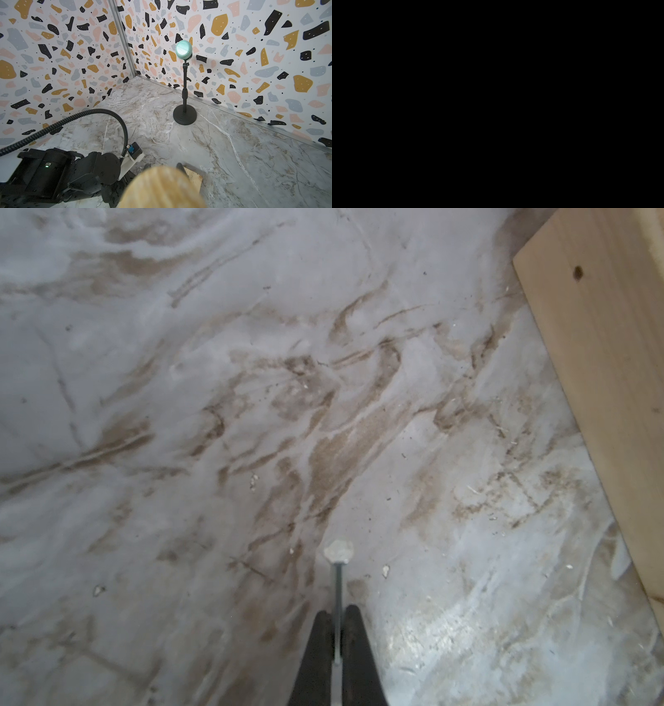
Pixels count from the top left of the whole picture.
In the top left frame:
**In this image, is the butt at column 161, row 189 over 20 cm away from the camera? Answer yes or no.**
No

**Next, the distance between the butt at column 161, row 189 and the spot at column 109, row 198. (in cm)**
30.5 cm

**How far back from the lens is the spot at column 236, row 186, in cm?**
36.5 cm

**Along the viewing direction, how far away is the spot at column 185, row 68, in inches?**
15.9 in

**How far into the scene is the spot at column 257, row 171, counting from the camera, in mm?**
385 mm

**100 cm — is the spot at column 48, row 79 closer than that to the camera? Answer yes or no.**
Yes

